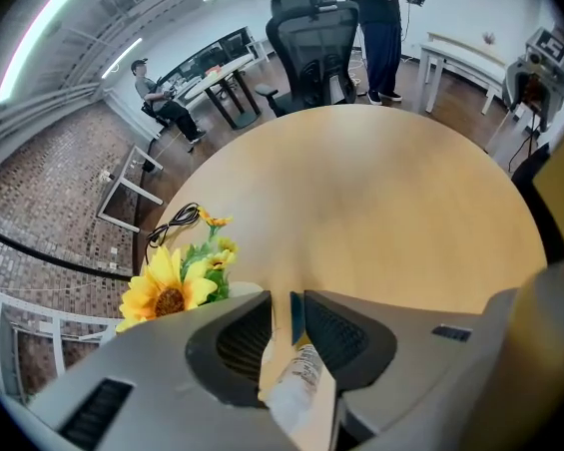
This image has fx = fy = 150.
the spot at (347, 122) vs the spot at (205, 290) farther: the spot at (347, 122)
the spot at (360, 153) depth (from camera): 244 mm
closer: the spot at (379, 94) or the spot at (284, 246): the spot at (284, 246)
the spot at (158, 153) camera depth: 2942 mm
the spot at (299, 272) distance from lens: 216 mm
